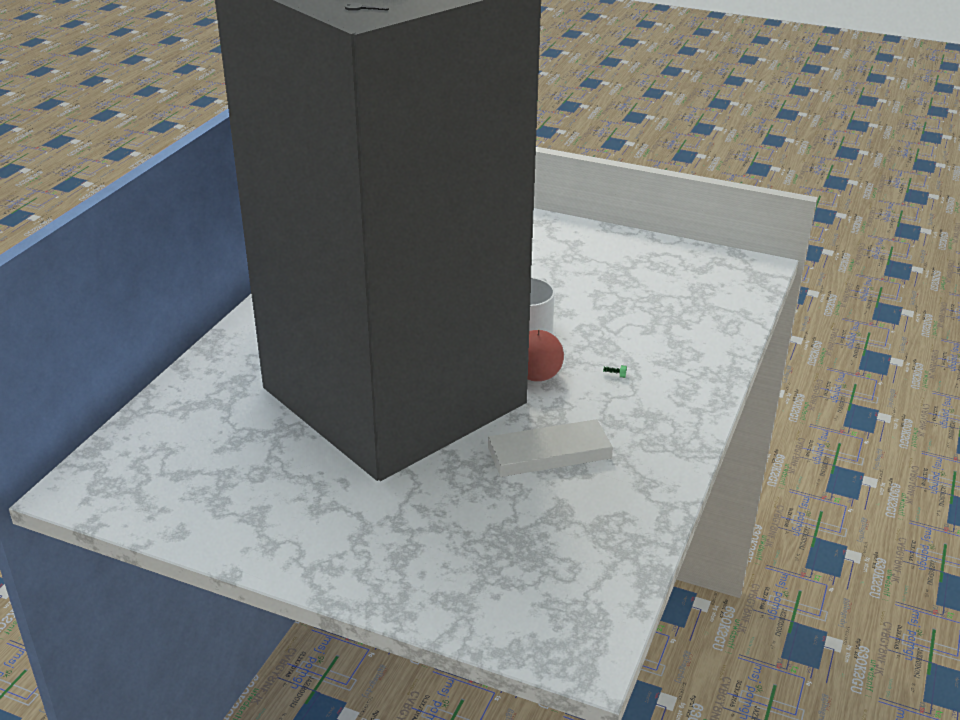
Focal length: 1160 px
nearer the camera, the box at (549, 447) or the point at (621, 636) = point at (621, 636)
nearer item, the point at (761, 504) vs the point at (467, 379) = point at (467, 379)
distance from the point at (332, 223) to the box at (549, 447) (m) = 0.4
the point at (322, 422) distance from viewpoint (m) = 1.6
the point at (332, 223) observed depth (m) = 1.4
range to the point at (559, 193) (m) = 2.2
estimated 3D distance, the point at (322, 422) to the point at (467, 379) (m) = 0.2
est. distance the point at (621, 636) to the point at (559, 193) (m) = 1.1
